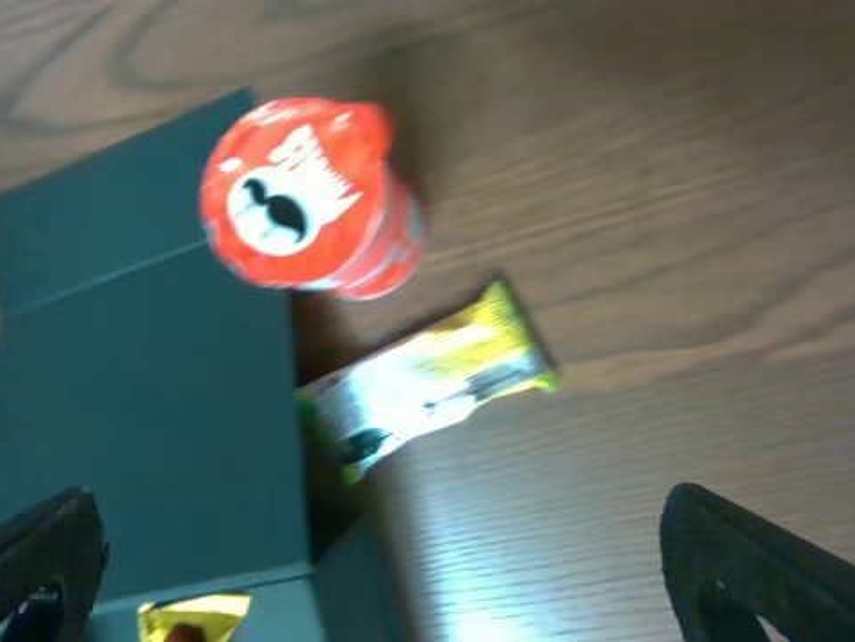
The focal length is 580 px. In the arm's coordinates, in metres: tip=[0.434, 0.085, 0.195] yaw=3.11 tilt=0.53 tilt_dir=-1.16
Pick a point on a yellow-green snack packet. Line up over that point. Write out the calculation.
Yellow-green snack packet: at (410, 391)
Going straight down, the gripper lands at: (469, 411)
Error right in the picture ≈ -0.027 m
Error up in the picture ≈ 0.008 m
Picture right, in the arm's axes = (cos(yaw), sin(yaw)) = (cos(3.11), sin(3.11)) = (-1.000, 0.032)
Picture up, in the arm's axes = (-sin(yaw), cos(yaw)) = (-0.032, -1.000)
Move = error right × picture right + error up × picture up = -0.027 × (-1.000, 0.032) + 0.008 × (-0.032, -1.000) = (0.027, -0.009) m
Goal = tip + move = (0.434, 0.085) + (0.027, -0.009) = (0.461, 0.076) m
Length of the move = √(0.027² + (-0.009)²) = 0.028 m
Lined up before moving (within 0.02 m)? 0.028 ≥ 0.02, so no
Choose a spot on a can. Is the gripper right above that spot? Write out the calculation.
Can: at (309, 207)
Going straight down, the gripper lands at: (469, 411)
Error right in the picture ≈ -0.052 m
Error up in the picture ≈ 0.080 m
Picture right, in the arm's axes = (cos(yaw), sin(yaw)) = (cos(3.11), sin(3.11)) = (-1.000, 0.032)
Picture up, in the arm's axes = (-sin(yaw), cos(yaw)) = (-0.032, -1.000)
Move = error right × picture right + error up × picture up = -0.052 × (-1.000, 0.032) + 0.080 × (-0.032, -1.000) = (0.049, -0.082) m
Goal = tip + move = (0.434, 0.085) + (0.049, -0.082) = (0.483, 0.003) m
Length of the move = √(0.049² + (-0.082)²) = 0.096 m
Lined up (within 0.02 m)? 0.096 ≥ 0.02, so no
